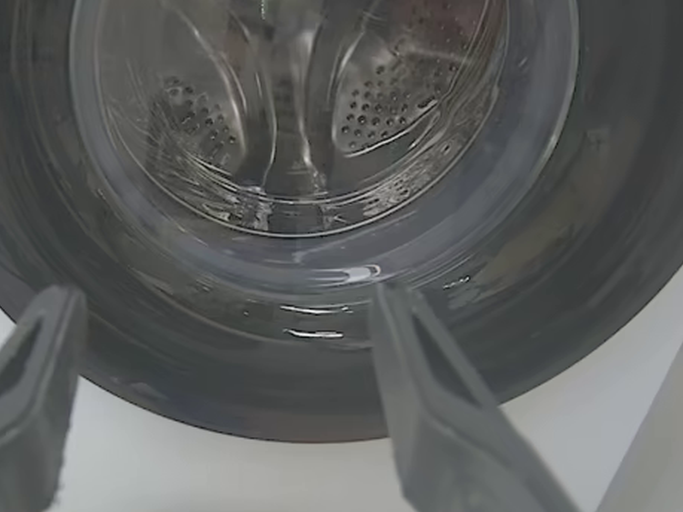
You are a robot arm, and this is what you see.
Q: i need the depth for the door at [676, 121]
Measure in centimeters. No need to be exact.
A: ~45 cm
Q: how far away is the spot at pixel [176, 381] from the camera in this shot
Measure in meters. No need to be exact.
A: ~0.50 m
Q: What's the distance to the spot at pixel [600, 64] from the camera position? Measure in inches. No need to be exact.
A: ~18 in
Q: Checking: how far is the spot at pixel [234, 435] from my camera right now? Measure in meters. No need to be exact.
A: ~0.52 m
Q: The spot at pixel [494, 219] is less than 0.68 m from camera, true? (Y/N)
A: Y
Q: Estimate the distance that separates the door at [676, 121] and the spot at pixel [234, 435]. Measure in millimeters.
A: ~350 mm
